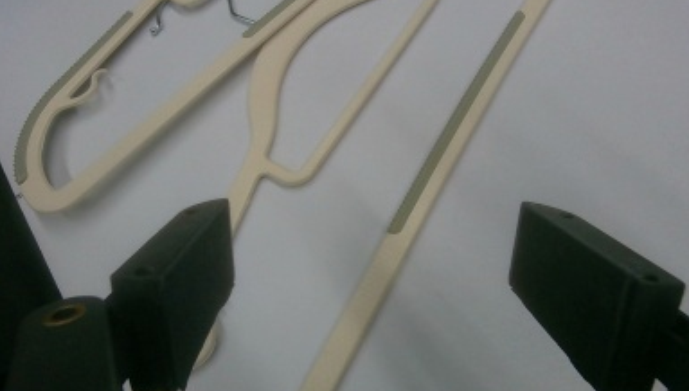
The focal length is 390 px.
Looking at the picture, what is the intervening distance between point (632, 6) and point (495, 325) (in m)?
0.199

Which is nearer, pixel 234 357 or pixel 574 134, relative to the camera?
pixel 234 357

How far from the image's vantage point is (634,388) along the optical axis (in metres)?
0.071

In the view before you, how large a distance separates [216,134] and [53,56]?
0.125 metres

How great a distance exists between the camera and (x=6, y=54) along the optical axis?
0.233m

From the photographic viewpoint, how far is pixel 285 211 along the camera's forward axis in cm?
18.4

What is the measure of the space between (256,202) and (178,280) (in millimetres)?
118

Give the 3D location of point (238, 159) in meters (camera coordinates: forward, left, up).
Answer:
(0.196, 0.054, 0.018)

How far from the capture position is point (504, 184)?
0.184 metres

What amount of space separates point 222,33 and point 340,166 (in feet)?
0.379

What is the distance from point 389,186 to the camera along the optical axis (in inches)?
7.34

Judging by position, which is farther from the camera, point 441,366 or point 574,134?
point 574,134

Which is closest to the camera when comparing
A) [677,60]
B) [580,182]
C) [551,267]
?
[551,267]

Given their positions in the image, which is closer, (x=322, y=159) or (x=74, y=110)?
(x=322, y=159)

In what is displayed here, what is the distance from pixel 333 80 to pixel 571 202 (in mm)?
132

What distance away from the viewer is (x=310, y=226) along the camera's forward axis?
18.1 centimetres

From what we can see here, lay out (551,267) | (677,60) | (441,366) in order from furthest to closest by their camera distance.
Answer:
(677,60)
(441,366)
(551,267)

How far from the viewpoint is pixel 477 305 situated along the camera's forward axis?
0.164 m

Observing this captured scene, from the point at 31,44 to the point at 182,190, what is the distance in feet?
0.498

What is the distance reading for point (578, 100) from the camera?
0.200 meters

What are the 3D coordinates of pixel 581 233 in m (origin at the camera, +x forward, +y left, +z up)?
(0.081, -0.049, -0.008)

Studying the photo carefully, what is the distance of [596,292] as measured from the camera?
0.074m

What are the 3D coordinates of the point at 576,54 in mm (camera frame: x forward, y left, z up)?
(211, -125, 75)
